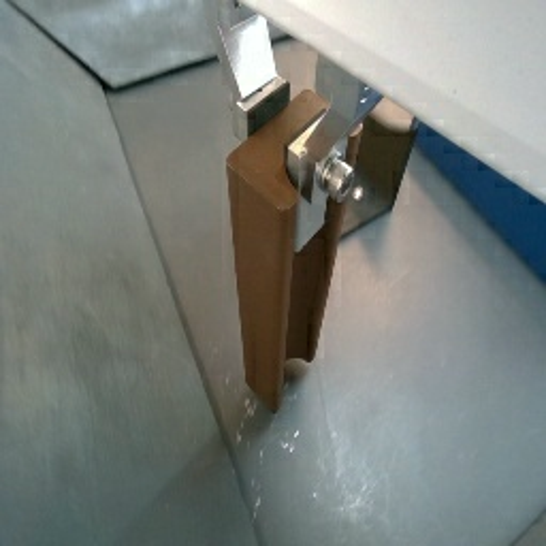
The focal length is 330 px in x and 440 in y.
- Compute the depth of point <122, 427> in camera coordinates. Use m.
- 0.180m from the camera.
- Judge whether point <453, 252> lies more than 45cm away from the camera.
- no
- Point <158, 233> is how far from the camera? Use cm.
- 32.1cm from the camera.
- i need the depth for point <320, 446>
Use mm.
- Looks like 232mm.
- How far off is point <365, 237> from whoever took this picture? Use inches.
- Close to 12.6in.
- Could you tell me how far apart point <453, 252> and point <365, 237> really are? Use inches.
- Somewhere around 3.2in.
